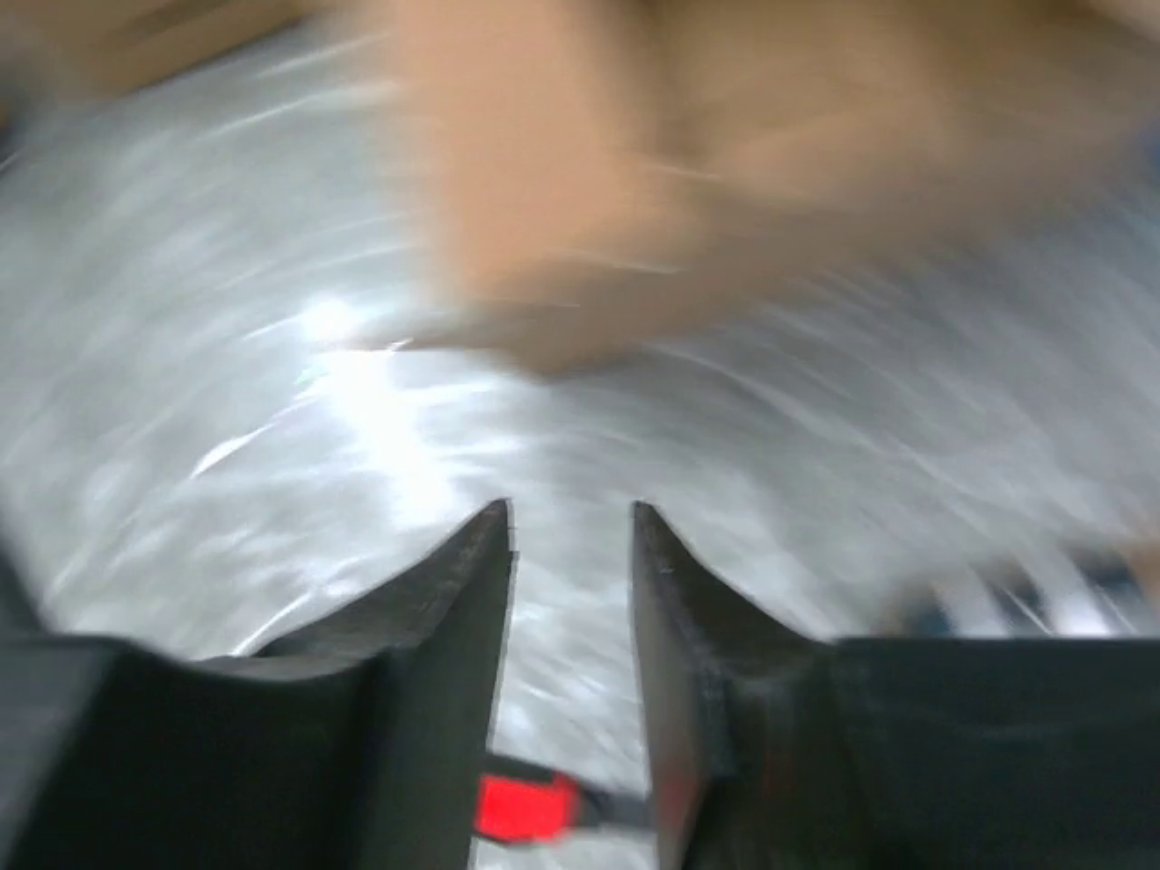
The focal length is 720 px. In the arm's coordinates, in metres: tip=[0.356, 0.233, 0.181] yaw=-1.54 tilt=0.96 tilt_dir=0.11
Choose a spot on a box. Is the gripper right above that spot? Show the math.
Box: at (118, 46)
Spot straight below the gripper: (626, 504)
Error right in the image ~ -0.227 m
Error up in the image ~ 0.205 m
Image right, in the arm's axes = (cos(yaw), sin(yaw)) = (cos(-1.54), sin(-1.54)) = (0.031, -1.000)
Image up, in the arm's axes = (-sin(yaw), cos(yaw)) = (1.000, 0.031)
Move = error right * image right + error up * image up = -0.227 * (0.031, -1.000) + 0.205 * (1.000, 0.031) = (0.198, 0.233) m
Goal = tip + move = (0.356, 0.233) + (0.198, 0.233) = (0.554, 0.466) m
Distance to move = sqrt(0.198**2 + 0.233**2) = 0.306 m
Lined up (within 0.02 m)? 0.306 >= 0.02, so no
